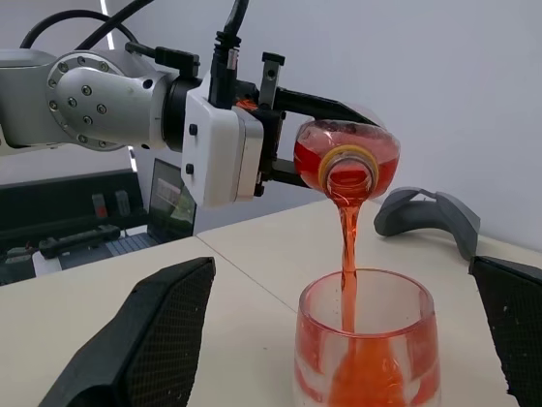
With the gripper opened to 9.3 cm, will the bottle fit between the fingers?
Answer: Yes
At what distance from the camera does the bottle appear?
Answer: 20.5 cm
